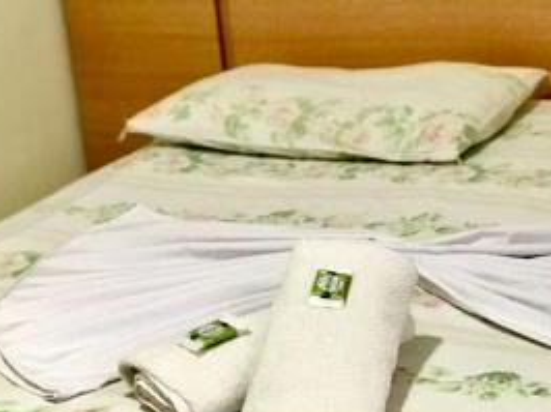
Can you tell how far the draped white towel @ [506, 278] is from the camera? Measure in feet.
8.1 ft

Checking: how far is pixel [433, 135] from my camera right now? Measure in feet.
10.0 ft

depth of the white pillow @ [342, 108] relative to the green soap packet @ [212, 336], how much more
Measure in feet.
2.9 ft

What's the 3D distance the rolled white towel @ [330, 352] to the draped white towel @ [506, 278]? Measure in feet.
1.2 ft

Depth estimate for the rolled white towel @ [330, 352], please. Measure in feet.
7.1 ft

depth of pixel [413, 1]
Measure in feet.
11.0 ft

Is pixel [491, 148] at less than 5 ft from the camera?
no

